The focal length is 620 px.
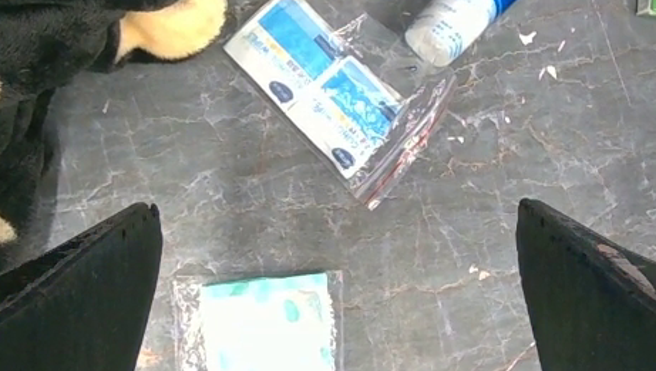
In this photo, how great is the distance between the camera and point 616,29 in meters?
0.371

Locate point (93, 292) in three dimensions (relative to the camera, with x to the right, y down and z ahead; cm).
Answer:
(-4.1, 1.9, 11.1)

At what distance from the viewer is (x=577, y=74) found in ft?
1.202

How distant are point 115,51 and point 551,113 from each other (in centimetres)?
24.7

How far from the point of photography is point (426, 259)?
350 millimetres

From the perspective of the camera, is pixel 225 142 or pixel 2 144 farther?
pixel 225 142

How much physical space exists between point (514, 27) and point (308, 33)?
0.416ft

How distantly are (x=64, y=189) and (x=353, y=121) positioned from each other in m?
0.156

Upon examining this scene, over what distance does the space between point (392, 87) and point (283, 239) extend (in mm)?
102

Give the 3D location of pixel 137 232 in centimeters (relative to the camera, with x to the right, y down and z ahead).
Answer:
(-4.1, 1.0, 13.4)

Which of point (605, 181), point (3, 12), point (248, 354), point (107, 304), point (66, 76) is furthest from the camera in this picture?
point (605, 181)

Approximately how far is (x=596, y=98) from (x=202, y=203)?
0.242 meters

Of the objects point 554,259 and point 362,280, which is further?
point 362,280

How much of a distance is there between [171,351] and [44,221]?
0.094 metres

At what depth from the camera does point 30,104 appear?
28.6 cm

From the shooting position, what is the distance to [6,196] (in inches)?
11.24

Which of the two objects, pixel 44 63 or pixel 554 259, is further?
pixel 44 63

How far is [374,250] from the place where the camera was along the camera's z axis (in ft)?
1.137

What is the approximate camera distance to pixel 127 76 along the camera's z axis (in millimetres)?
329

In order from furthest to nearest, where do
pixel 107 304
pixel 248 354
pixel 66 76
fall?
pixel 248 354
pixel 66 76
pixel 107 304

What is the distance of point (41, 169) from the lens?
0.321m

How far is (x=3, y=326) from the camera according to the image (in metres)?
0.083

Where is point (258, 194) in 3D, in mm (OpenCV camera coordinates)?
(-38, 4, 338)
